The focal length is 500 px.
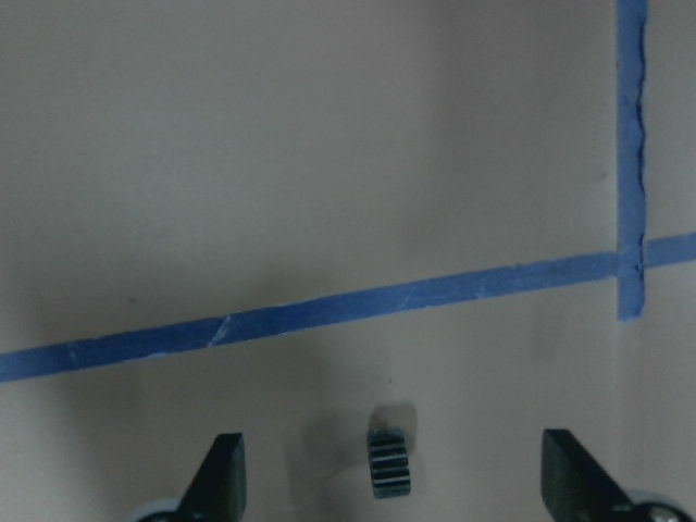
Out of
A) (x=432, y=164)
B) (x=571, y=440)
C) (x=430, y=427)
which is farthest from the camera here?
(x=430, y=427)

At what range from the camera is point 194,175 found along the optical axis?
152mm

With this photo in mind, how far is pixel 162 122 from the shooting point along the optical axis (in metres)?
0.148

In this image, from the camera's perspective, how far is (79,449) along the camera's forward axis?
173mm

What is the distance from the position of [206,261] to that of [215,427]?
0.060 metres

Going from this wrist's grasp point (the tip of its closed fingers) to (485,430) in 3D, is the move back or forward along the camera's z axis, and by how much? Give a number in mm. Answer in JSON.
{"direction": "forward", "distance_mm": 23}

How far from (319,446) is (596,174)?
0.431ft

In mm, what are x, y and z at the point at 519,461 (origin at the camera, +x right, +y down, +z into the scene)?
(63, 74, 188)

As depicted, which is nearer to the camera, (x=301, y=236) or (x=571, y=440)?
(x=571, y=440)

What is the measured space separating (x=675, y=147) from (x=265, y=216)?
0.133 meters

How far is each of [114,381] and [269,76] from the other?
11.0 cm

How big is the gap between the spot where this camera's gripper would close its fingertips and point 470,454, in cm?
4.3

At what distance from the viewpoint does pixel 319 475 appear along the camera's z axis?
0.183 m

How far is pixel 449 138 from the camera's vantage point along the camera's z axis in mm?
155

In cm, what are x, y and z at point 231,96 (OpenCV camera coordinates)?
(-3.5, -4.9, 14.7)

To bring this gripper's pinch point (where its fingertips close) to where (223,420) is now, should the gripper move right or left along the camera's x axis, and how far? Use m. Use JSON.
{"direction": "left", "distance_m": 0.056}

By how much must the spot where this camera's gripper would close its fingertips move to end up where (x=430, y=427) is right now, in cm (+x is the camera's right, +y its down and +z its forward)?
(1.6, 0.2, 2.1)

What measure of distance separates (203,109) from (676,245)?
6.30 inches

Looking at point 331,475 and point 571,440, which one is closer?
point 571,440

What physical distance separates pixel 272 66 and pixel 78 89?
55mm

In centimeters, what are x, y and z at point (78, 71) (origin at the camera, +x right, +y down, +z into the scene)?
(-7.7, -5.4, 14.2)

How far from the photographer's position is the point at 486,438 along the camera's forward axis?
185 millimetres

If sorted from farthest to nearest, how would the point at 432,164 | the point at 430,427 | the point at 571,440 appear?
the point at 430,427 → the point at 432,164 → the point at 571,440

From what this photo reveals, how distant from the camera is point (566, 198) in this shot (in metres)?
0.163

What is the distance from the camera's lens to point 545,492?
0.145m

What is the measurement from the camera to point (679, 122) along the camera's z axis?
16.0 cm
